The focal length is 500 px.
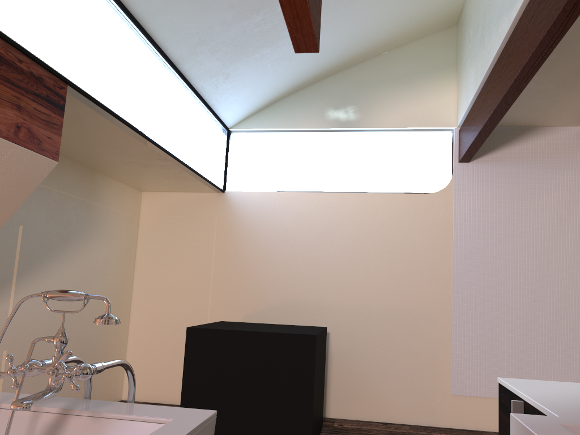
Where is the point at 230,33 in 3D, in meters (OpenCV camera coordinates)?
(-0.40, -1.39, 3.41)

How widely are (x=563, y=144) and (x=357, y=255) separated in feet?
6.41

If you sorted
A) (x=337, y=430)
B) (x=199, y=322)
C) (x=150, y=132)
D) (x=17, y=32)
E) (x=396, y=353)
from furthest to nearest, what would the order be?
(x=199, y=322) > (x=396, y=353) > (x=337, y=430) > (x=150, y=132) > (x=17, y=32)

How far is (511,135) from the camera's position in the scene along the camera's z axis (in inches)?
169

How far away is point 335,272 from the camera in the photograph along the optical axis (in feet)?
14.3

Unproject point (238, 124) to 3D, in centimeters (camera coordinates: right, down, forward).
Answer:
(-49, -106, 470)

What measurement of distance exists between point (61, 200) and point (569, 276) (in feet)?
12.9

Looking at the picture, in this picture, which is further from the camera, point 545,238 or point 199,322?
point 199,322

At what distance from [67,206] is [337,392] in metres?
2.60

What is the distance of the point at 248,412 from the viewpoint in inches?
128

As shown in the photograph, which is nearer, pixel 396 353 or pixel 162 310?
pixel 396 353

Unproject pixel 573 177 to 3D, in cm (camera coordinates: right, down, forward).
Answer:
(235, -50, 415)

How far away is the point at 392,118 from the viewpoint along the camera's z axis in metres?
4.49

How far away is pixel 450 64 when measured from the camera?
4.49 metres

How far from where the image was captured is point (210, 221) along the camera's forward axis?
459 centimetres

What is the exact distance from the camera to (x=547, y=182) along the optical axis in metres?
4.18

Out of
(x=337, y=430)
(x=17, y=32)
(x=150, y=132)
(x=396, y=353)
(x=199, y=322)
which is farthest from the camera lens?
(x=199, y=322)

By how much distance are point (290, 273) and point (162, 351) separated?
1353mm

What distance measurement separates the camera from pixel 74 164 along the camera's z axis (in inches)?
144

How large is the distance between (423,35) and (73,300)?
4166 millimetres

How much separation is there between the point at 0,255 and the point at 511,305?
372cm

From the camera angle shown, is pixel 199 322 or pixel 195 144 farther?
pixel 199 322

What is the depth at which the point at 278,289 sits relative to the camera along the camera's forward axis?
441 cm
